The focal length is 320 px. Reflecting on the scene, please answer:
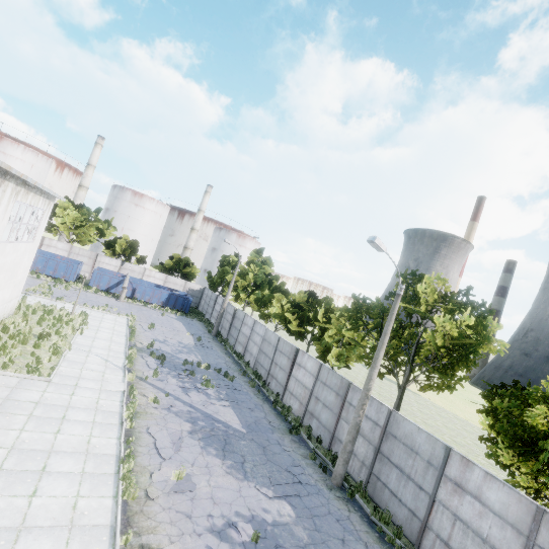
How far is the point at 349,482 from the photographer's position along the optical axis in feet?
41.9

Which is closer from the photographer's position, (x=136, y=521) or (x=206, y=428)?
(x=136, y=521)

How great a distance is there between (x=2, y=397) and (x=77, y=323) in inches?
462

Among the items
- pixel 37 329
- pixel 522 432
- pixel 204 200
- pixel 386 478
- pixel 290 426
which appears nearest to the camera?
pixel 522 432

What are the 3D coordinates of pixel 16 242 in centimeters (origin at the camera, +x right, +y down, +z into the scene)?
(-1332, -160, 1750)

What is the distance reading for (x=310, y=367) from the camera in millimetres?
19873

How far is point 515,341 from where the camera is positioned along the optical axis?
76528mm

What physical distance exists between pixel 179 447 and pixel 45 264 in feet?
109

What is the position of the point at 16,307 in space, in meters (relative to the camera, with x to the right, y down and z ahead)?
(-16.99, 2.25, 22.18)

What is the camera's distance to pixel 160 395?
1655 cm

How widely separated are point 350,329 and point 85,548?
43.3 ft

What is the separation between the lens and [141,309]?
36508mm

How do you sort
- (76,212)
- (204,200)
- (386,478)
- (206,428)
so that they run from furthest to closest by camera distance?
(204,200)
(76,212)
(206,428)
(386,478)

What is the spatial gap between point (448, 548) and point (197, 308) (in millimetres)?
44222

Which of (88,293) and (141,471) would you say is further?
(88,293)

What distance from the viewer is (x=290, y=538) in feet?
31.6

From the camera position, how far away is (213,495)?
10461mm

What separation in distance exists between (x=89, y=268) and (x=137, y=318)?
18.0 m

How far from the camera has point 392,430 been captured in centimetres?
1330

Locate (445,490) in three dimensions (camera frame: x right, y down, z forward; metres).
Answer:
(5.90, 7.48, 10.70)

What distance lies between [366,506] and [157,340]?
19.4 metres

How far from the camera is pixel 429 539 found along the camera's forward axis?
10.6 m

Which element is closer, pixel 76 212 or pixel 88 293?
pixel 88 293
